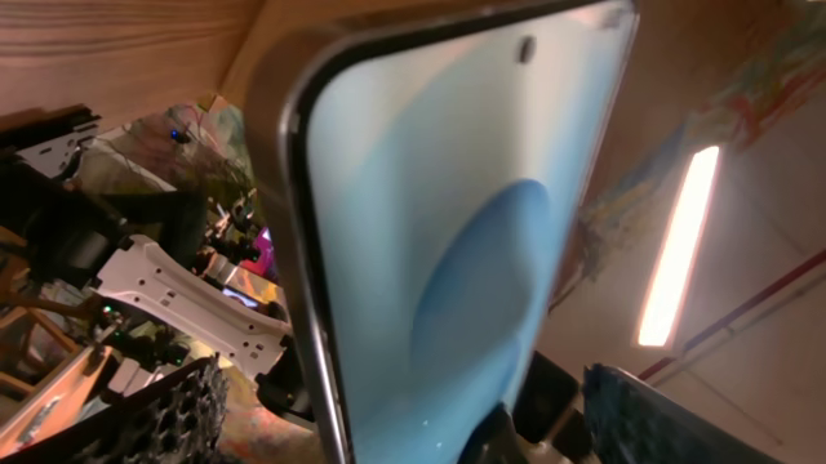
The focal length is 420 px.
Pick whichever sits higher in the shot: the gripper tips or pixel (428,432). The gripper tips
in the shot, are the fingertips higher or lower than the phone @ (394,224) Lower
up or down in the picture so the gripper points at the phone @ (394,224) Up
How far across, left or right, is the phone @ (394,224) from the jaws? 0.2 centimetres left
